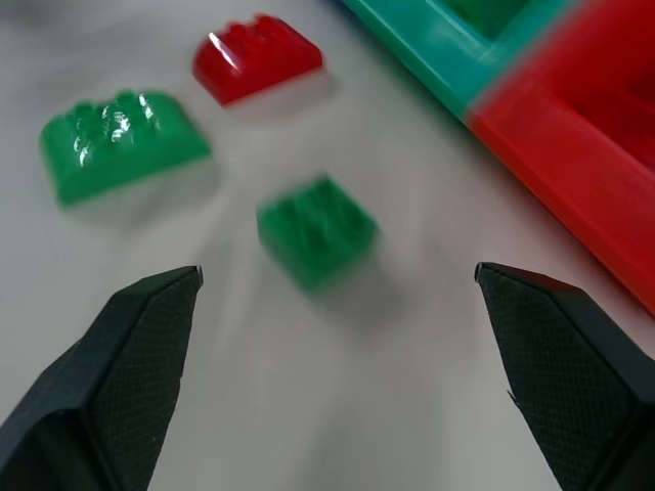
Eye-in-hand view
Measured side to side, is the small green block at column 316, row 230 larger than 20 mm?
yes
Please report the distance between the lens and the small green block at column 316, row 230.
about 14.2 cm
